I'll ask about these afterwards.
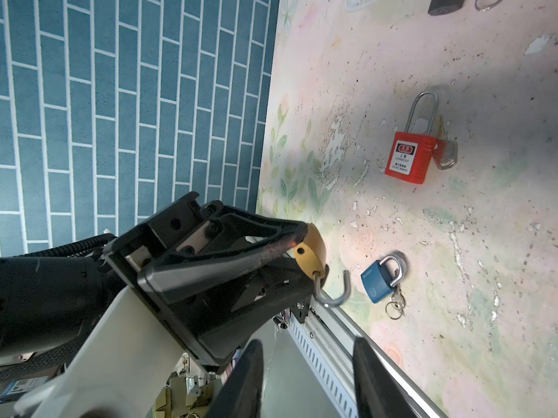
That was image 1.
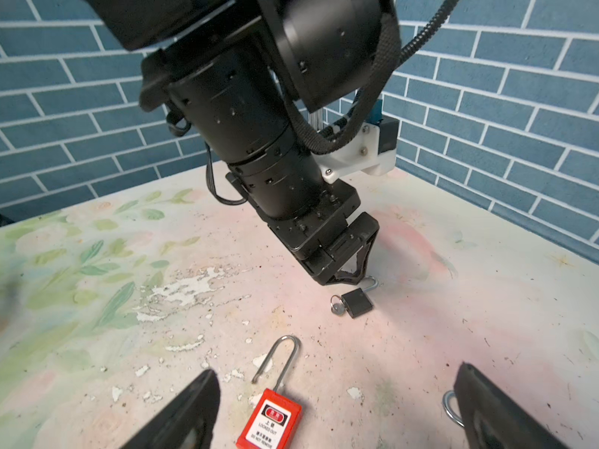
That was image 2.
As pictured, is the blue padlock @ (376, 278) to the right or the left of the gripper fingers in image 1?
right
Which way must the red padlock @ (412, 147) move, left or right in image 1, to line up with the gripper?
left
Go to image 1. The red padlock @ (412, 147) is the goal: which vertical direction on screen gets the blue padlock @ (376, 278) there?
up
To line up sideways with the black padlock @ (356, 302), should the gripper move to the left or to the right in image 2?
right
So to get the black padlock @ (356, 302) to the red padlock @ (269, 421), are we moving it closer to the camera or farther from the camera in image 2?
closer
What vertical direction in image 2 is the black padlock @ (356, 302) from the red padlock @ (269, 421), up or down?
up
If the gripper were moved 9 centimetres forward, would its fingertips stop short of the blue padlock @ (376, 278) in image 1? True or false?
true
